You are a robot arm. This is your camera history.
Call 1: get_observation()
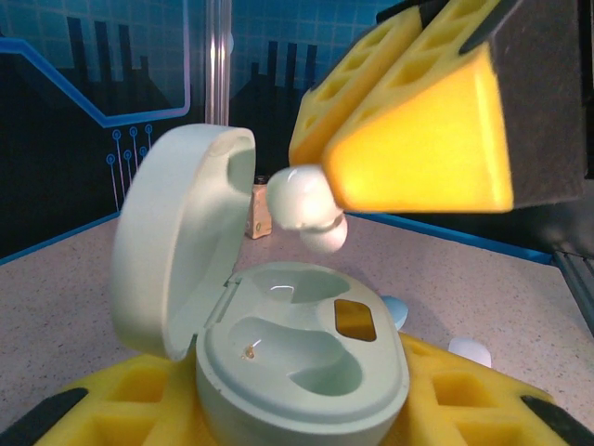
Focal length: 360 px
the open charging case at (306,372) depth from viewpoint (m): 0.07
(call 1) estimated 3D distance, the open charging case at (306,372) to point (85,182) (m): 0.63
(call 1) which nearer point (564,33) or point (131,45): point (564,33)
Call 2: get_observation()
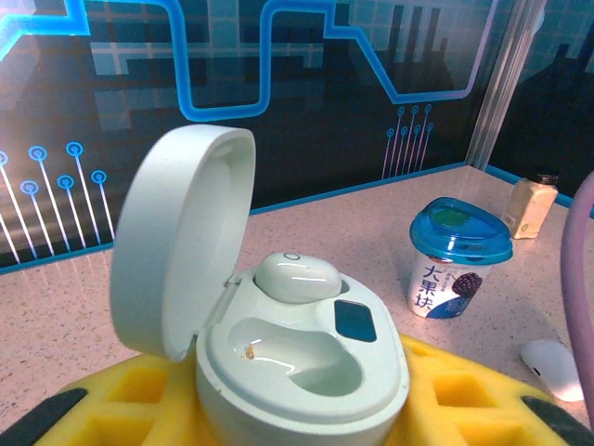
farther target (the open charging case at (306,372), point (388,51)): point (388,51)
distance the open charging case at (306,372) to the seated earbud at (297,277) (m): 0.02
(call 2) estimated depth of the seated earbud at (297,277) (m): 0.08
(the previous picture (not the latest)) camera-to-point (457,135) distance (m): 0.07
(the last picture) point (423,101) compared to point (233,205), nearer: point (233,205)
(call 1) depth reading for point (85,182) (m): 0.58
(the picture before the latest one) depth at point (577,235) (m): 0.64
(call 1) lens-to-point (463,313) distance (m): 0.46
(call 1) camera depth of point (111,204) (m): 0.64
